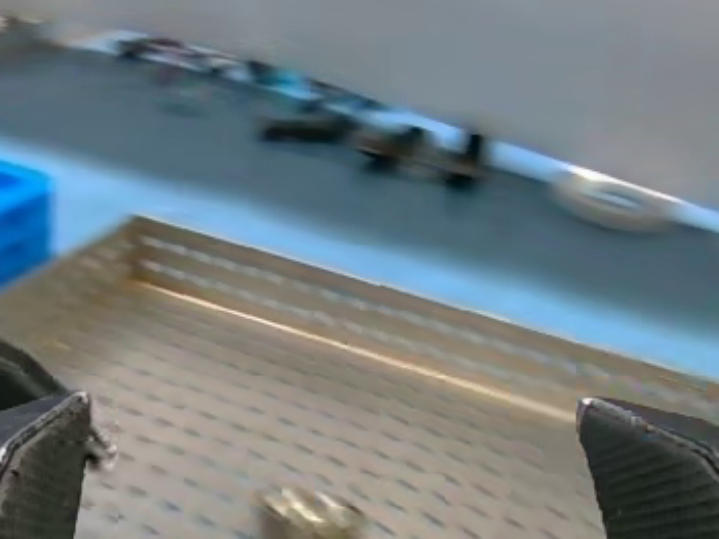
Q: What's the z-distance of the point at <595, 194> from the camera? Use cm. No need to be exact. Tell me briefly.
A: Seen from the camera, the point at <595, 194> lies at a depth of 71 centimetres.
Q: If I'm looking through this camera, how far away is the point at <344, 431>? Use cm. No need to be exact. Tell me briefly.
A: The point at <344, 431> has a depth from the camera of 36 centimetres.
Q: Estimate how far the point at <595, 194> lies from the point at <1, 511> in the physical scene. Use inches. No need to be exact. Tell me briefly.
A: Measured in 3D, the distance from the point at <1, 511> to the point at <595, 194> is 27 inches.
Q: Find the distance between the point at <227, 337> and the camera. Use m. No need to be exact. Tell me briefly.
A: The point at <227, 337> has a depth from the camera of 0.41 metres.
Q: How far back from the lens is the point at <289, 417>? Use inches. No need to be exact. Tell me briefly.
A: The distance between the lens and the point at <289, 417> is 14 inches.
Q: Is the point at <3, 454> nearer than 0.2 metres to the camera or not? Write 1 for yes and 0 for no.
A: 1
